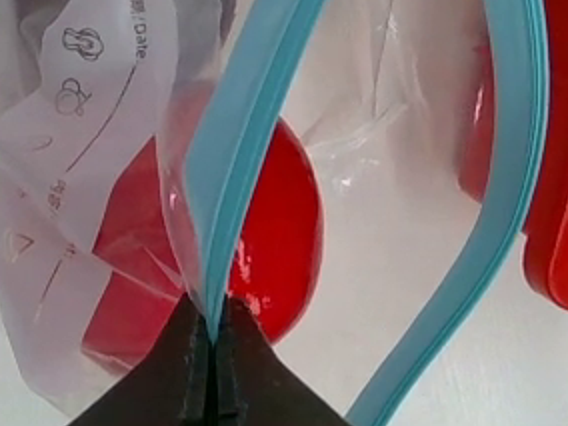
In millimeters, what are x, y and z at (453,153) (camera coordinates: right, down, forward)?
(68, -24, 320)

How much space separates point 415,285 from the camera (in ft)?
1.110

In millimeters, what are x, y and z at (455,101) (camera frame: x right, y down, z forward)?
(66, -44, 310)

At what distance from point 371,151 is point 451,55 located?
4.7cm

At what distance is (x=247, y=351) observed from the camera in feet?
0.361

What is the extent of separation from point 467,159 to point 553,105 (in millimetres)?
69

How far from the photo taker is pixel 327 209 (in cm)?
30.5

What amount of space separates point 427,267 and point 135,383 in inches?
9.98

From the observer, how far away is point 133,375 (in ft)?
0.324

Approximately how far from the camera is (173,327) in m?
0.121

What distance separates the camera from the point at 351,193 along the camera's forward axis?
0.306 m

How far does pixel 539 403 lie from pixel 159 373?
13.54 inches

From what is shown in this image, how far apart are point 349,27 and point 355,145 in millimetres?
45

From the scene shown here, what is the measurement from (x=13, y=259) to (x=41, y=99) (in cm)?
5.5

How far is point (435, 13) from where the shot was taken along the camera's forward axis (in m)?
0.291

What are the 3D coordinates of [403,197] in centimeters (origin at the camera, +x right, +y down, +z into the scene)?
(4.7, -0.6, 31.8)

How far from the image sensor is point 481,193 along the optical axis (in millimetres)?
308

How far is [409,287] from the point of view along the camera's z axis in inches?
13.27
